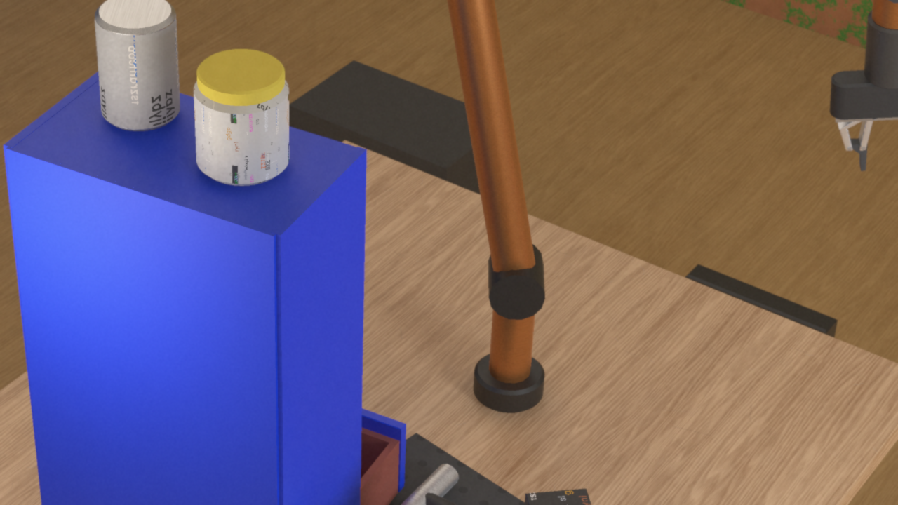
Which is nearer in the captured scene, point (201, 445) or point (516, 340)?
point (201, 445)

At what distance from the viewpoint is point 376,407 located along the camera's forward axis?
2438 millimetres

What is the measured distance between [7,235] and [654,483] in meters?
2.32

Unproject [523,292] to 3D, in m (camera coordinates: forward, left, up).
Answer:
(2.337, -0.085, -0.047)

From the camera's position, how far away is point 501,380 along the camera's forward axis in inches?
95.68

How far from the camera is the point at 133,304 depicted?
1899 millimetres

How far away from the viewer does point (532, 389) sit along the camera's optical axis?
242.6 cm

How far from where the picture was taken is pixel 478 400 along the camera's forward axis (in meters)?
2.45

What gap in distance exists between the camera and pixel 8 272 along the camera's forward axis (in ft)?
13.81

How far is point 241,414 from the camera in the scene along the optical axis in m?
1.91

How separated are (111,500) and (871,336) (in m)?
2.41

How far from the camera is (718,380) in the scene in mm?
2505

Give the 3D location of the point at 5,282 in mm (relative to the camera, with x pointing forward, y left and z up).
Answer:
(4182, 914, -62)

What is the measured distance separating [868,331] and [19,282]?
2548 millimetres

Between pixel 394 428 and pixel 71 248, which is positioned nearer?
pixel 71 248

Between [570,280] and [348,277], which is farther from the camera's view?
[570,280]

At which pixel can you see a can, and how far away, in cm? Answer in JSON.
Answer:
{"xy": [137, 63], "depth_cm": 185.3}

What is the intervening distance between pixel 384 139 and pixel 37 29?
142.2 centimetres
